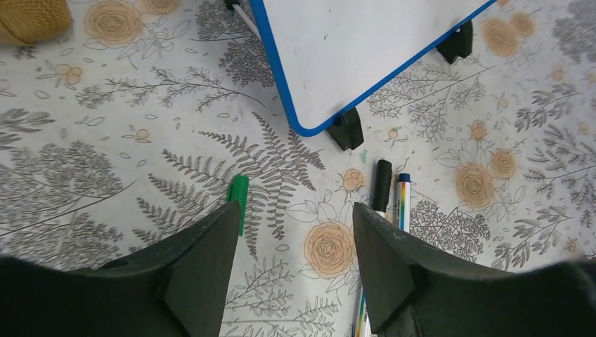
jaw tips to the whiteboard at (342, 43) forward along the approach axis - 11.1 centimetres
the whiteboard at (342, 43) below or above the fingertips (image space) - Above
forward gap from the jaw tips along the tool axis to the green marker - 4.8 centimetres
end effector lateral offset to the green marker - Left by 4.1 centimetres
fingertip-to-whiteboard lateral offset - Right by 3.1 centimetres
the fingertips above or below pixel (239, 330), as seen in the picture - Above
